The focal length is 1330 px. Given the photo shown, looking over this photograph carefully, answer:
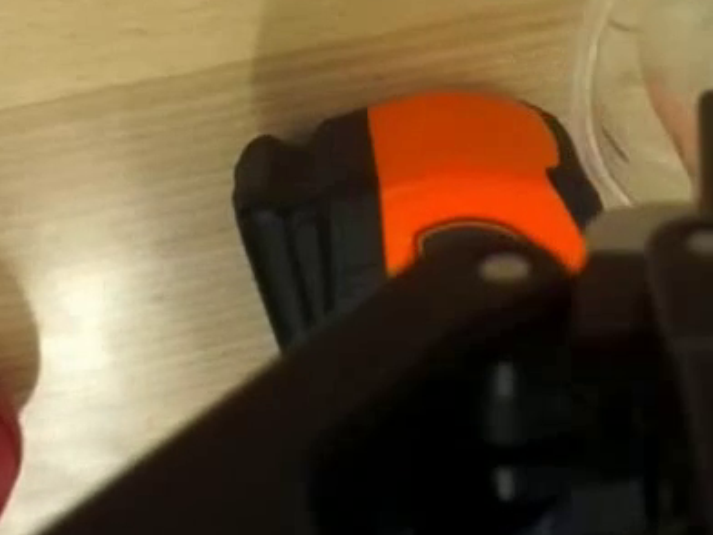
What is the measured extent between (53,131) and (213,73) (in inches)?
1.51

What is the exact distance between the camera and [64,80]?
1.014 feet

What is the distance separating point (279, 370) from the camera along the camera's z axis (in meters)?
0.109

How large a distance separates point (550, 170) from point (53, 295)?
12.7cm

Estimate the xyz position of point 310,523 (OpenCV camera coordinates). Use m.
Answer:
(-0.003, 0.017, 0.094)

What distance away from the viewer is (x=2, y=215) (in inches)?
12.75

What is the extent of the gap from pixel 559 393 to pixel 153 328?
0.231 meters

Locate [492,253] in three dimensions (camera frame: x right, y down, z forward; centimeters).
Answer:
(1.2, -0.1, 12.1)

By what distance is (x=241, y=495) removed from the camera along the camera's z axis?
9.6 centimetres

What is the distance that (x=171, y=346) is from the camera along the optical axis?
34.3 centimetres

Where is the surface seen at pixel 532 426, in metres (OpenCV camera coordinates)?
(0.016, 0.014, 0.120)

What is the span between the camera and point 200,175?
0.322 metres

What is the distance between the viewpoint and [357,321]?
11.5cm

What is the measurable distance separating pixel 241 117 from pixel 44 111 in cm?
4.3

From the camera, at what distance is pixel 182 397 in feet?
1.148

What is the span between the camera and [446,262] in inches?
4.84
